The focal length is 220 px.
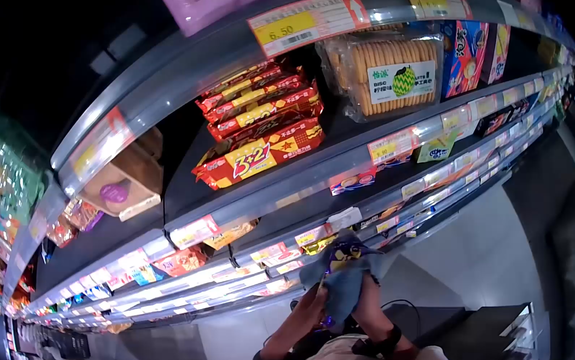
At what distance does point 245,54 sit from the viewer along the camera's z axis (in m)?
0.15

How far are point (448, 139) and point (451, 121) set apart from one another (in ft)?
0.56

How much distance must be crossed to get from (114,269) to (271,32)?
1.758 feet

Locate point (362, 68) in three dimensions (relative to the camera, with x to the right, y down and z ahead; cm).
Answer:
(10.3, -15.5, 26.7)

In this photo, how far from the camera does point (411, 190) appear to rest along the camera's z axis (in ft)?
1.74

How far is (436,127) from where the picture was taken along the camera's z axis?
1.046 feet

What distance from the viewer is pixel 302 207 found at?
0.56 metres

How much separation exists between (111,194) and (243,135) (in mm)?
281

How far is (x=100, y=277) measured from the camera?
1.203ft

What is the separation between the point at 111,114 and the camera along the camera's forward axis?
14.5cm

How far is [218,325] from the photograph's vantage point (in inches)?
57.27

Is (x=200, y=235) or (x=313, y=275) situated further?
(x=313, y=275)

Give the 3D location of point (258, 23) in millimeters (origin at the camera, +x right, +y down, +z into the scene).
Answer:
(-20, -122, 139)

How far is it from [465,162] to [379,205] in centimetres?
33.3

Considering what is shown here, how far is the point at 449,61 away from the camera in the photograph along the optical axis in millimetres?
256

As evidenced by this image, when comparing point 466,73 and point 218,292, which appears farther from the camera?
point 218,292

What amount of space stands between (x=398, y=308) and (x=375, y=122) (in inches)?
52.27

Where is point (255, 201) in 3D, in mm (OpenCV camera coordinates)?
(-48, 33, 338)

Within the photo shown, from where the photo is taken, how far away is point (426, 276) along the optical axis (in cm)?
115.0

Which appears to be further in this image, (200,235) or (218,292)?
(218,292)

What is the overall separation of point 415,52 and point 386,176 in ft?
1.18
